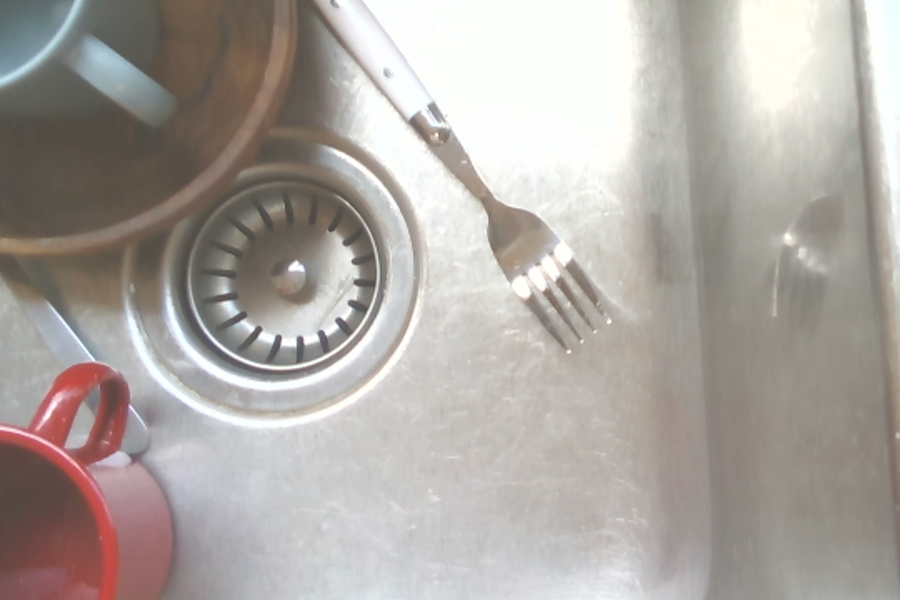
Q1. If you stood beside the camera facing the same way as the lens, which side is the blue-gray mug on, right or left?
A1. Left

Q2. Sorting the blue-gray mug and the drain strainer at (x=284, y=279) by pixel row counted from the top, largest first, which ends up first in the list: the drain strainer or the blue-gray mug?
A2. The drain strainer

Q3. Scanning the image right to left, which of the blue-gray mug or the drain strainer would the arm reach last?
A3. The blue-gray mug

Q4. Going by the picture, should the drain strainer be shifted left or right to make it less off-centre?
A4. Right

